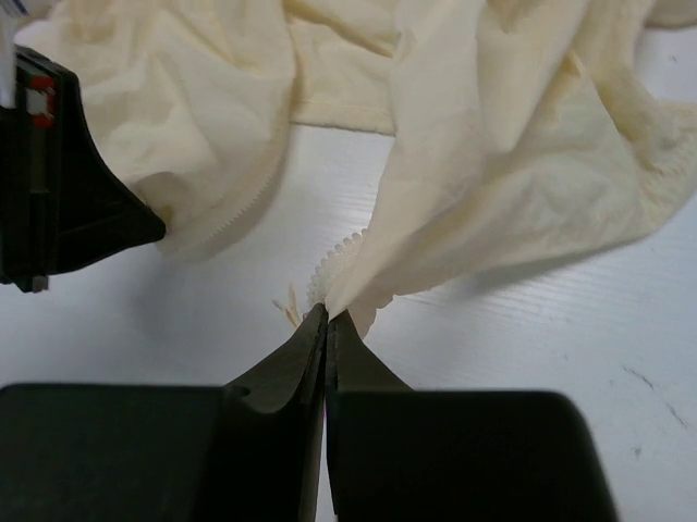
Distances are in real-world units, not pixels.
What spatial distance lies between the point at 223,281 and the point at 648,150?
0.27m

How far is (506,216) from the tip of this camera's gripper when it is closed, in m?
0.11

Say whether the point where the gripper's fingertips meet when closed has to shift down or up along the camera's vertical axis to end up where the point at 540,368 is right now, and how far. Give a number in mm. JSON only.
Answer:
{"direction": "down", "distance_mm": 38}

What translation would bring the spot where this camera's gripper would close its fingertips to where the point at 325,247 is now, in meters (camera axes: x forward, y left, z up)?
(0.128, 0.009, 0.030)

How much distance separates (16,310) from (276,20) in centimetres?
30.7

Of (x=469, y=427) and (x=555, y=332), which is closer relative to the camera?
(x=469, y=427)

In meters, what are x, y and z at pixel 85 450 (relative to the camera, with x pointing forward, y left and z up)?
(0.031, 0.019, -0.013)

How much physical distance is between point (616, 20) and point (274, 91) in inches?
8.21

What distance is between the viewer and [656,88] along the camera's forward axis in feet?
0.79

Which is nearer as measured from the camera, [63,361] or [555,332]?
[555,332]

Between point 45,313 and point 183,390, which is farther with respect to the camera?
point 45,313

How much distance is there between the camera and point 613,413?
21.4 cm

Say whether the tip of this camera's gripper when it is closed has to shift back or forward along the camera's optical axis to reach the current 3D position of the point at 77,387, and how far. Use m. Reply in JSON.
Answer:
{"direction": "back", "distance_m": 0.115}

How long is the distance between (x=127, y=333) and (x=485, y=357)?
9.71 inches

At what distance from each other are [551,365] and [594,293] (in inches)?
1.80

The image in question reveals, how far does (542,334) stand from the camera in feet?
0.76

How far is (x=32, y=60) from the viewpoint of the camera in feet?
0.56

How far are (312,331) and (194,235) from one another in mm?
205

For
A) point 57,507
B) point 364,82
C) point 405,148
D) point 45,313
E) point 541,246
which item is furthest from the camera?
point 45,313

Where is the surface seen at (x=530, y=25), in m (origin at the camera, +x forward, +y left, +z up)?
(0.232, -0.100, 0.134)

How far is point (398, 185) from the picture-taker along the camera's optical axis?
16.3 centimetres

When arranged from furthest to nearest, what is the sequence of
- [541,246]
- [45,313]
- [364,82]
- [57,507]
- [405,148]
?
[45,313]
[364,82]
[541,246]
[405,148]
[57,507]

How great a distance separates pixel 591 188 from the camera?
224 mm

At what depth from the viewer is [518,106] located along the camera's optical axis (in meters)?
0.22

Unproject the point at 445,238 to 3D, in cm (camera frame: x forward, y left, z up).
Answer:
(17.7, -4.0, 1.2)

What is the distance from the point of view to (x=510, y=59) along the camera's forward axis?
22.3 cm

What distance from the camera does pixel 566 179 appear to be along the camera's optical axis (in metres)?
0.22
